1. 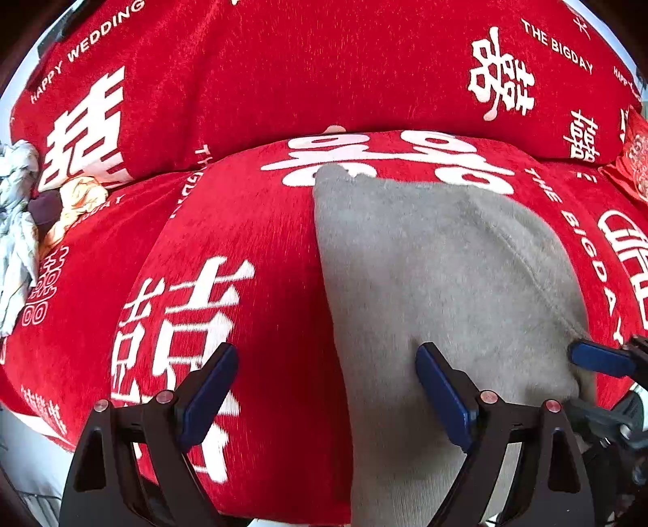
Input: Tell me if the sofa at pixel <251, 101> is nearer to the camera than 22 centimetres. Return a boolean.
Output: false
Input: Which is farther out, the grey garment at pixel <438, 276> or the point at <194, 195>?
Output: the point at <194, 195>
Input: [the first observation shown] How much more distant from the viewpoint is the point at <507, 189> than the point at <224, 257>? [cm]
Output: 3.6 centimetres
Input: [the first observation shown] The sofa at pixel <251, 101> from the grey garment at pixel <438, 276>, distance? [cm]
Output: 38.8 centimetres
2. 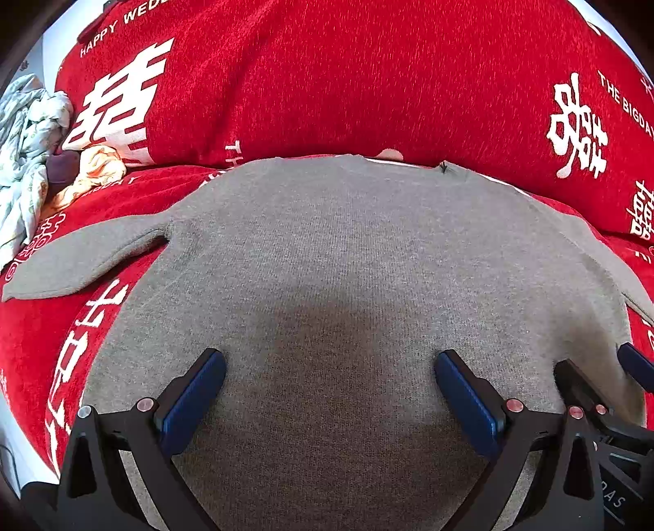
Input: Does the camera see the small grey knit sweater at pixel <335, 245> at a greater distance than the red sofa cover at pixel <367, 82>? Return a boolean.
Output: false
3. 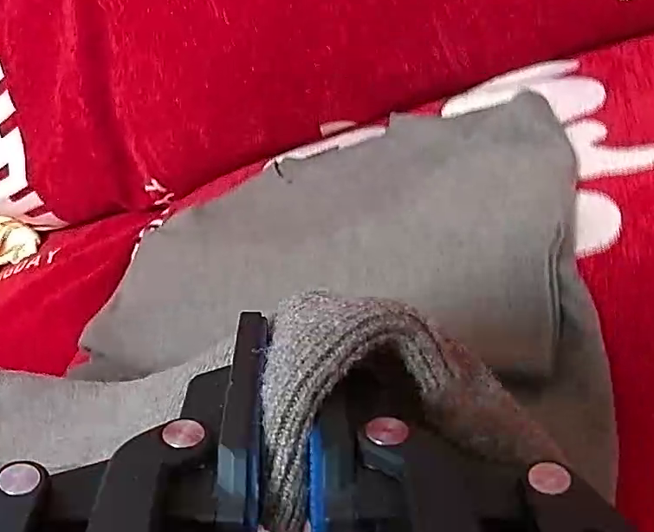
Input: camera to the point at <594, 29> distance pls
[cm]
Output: 35.9 centimetres
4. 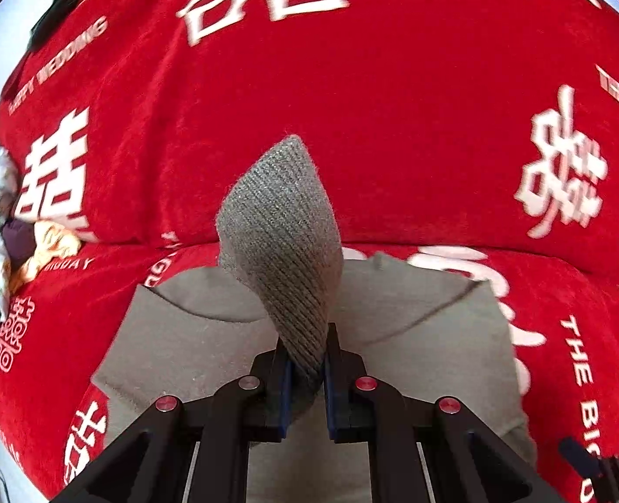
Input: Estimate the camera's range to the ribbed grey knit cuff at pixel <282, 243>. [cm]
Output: 8.3 centimetres
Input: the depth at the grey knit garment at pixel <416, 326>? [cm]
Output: 24.4 centimetres
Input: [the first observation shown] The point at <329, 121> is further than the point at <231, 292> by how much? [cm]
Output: 16.7 centimetres
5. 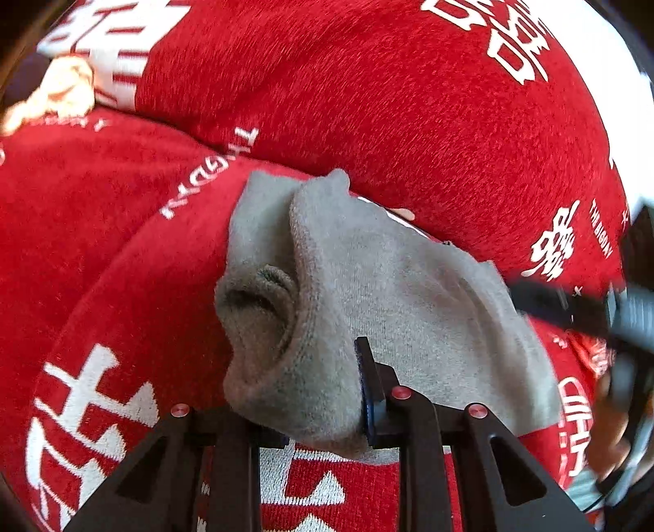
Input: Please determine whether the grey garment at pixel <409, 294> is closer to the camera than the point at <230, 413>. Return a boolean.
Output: false
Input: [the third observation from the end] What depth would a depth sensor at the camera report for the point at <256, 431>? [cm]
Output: 8.7 centimetres
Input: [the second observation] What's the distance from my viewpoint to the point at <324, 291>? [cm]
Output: 13.6 centimetres
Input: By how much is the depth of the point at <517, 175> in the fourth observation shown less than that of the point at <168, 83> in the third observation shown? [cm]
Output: 25.8 centimetres
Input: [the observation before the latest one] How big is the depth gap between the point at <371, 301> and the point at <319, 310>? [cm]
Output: 19.1 centimetres
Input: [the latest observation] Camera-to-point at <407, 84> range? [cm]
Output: 21.9 centimetres
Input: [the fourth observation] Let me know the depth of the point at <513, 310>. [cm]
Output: 25.2 centimetres
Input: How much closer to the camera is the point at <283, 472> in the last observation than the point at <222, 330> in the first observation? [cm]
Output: 9.3 centimetres
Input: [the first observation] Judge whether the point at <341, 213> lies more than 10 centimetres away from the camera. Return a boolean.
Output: true
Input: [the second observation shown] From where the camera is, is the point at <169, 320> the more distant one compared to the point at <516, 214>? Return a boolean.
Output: false
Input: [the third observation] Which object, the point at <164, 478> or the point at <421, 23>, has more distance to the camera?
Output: the point at <421, 23>
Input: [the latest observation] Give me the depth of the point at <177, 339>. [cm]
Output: 11.7 centimetres
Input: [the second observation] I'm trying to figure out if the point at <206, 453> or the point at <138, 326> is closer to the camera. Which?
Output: the point at <206, 453>
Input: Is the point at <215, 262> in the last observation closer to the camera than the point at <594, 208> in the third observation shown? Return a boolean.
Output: true
